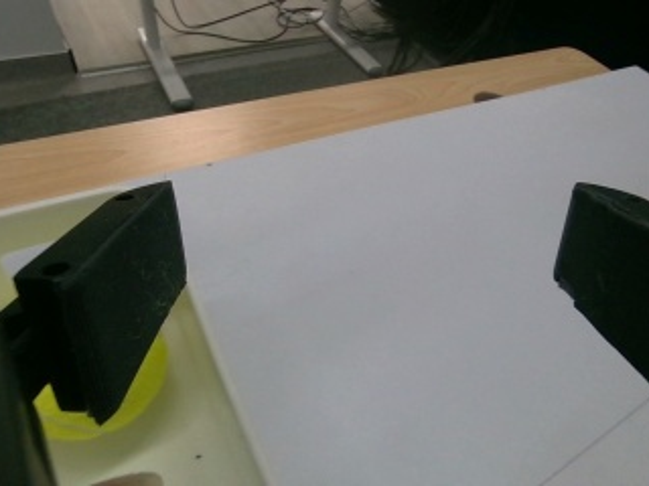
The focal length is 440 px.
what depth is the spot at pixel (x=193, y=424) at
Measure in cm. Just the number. 22.8
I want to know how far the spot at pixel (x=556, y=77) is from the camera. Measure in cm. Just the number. 58.5
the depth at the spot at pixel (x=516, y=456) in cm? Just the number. 23.5
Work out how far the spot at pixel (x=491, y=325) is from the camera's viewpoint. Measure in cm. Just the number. 28.8
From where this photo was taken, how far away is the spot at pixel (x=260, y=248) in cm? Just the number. 30.9
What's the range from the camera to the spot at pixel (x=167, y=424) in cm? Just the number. 22.7
